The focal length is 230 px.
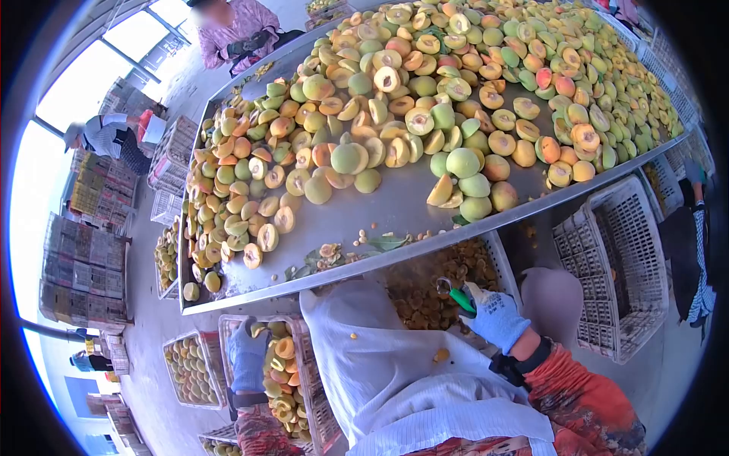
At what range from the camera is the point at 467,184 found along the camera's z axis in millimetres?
391

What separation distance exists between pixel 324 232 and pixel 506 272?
43.8cm

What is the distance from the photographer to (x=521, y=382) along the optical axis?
26.6 centimetres

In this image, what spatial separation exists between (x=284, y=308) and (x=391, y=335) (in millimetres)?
696

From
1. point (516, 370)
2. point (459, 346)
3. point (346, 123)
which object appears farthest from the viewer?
point (346, 123)

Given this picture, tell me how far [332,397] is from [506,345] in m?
0.360

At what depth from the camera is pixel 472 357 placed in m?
0.382

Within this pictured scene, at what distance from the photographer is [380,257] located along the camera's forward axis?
16.07 inches

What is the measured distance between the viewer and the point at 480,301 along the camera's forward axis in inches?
12.61

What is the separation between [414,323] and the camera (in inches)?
24.35

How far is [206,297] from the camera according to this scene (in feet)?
1.976

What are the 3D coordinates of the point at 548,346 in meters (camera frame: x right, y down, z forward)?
(0.264, 0.164, 0.233)

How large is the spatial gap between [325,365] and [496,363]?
1.053 feet

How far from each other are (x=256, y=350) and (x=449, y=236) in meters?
0.387

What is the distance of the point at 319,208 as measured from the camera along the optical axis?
0.542 metres

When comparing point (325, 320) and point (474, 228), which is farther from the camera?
point (325, 320)

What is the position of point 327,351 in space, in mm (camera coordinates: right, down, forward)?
(-79, 231, 412)

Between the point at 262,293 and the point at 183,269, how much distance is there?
0.424 m

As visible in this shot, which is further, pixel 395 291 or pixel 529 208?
pixel 395 291

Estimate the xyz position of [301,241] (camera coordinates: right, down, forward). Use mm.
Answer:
(-154, 18, 531)

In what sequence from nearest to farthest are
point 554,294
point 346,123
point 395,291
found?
point 554,294 → point 346,123 → point 395,291

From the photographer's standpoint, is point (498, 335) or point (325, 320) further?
point (325, 320)

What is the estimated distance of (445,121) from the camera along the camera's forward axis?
1.388 ft
